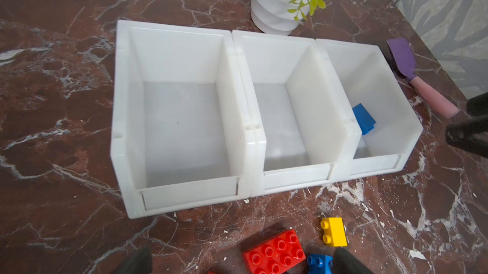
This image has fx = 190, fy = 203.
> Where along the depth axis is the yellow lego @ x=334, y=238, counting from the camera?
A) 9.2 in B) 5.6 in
A
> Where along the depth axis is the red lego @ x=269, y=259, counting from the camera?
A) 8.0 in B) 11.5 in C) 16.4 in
A
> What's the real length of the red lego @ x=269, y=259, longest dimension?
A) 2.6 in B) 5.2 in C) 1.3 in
A
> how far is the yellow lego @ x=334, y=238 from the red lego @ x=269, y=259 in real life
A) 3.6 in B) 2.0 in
A
